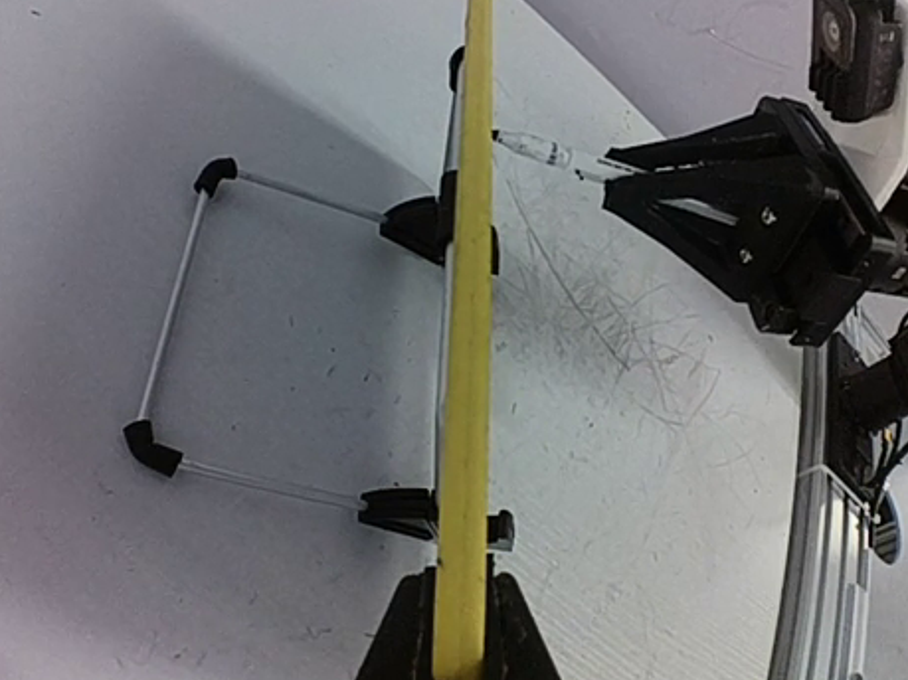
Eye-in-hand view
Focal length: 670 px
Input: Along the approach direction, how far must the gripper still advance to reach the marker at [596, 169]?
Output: approximately 18.2cm
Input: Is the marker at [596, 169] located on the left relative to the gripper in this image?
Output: no
